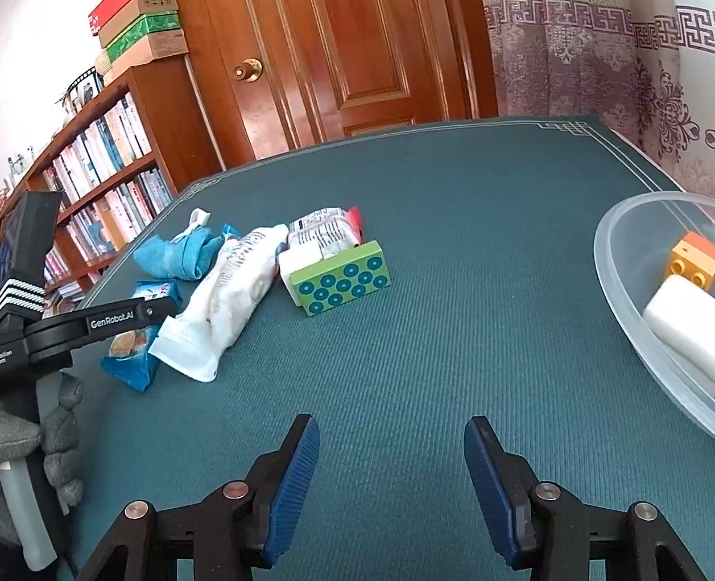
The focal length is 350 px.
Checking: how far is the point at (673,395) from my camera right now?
8.8 cm
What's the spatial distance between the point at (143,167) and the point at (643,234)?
112.6 cm
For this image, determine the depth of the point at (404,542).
11.1 cm
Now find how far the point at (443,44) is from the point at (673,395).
90.3 cm
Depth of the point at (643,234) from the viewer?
18.2 cm
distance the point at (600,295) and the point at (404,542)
17.6 cm
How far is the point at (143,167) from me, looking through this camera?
85.8 cm
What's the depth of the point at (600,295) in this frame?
17.5 cm
